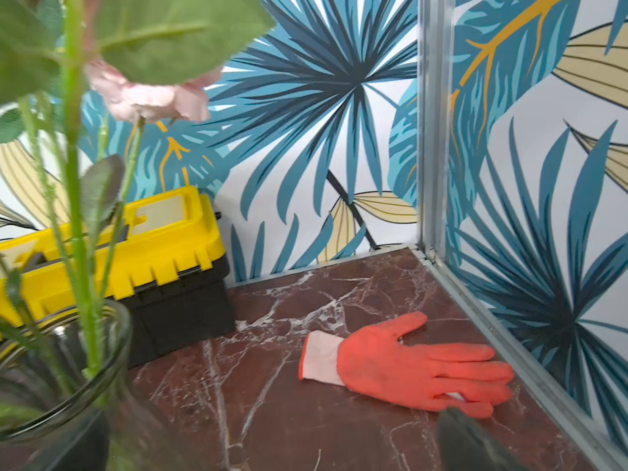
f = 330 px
To slide the orange glove until it touches the pink carnation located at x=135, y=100, which way, left or right, must the orange glove be pushed as seen in the image?
Answer:
left
After mirroring the image left-to-right, would the orange glove sit to the left or right of the pink carnation?
Answer:
left
Suppose someone insists the orange glove is not farther from the camera than the pink carnation. Are they wrong or right?
Answer:
wrong
